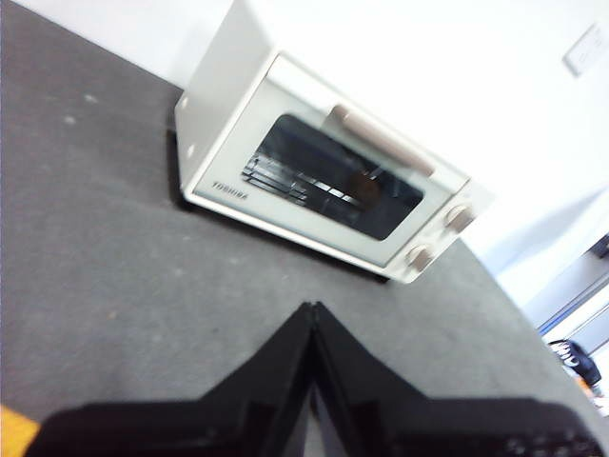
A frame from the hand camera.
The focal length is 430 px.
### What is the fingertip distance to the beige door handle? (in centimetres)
Around 34.3 cm.

